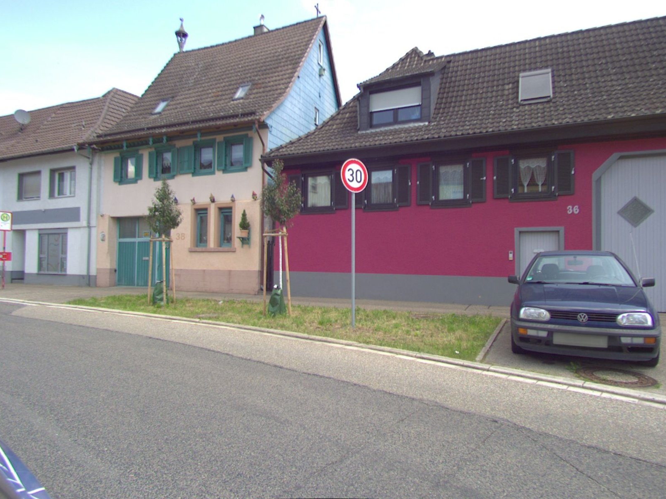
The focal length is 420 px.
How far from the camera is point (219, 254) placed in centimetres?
1501

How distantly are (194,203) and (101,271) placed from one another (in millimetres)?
5786

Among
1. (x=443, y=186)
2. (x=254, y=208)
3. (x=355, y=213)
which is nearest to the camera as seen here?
(x=443, y=186)

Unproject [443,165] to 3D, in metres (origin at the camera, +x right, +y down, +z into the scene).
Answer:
(3.13, -2.32, 11.73)

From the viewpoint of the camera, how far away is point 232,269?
14740mm

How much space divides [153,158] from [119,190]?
7.50ft

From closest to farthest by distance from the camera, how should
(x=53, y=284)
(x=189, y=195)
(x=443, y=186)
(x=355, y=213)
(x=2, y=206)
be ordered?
(x=443, y=186)
(x=355, y=213)
(x=189, y=195)
(x=53, y=284)
(x=2, y=206)

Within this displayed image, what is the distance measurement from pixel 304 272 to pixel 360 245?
6.95 feet

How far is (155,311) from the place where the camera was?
1020cm

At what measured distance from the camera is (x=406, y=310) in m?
10.4

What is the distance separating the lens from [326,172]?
1330 cm

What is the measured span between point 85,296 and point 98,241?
4.37 meters

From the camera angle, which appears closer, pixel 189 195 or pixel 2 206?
pixel 189 195

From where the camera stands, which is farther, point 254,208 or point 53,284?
point 53,284

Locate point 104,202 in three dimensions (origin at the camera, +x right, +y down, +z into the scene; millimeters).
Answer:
(-9860, -1972, 17901)

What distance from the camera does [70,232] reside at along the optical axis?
18.7 m

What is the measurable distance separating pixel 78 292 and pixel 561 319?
16.9 m

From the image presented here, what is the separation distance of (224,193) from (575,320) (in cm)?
1272

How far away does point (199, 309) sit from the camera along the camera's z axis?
11.0m

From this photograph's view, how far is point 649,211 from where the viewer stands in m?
9.81

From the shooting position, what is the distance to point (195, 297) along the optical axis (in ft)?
46.0

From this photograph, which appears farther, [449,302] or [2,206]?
[2,206]

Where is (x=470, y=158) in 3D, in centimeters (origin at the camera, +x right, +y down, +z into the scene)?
(376, -241, 1136)
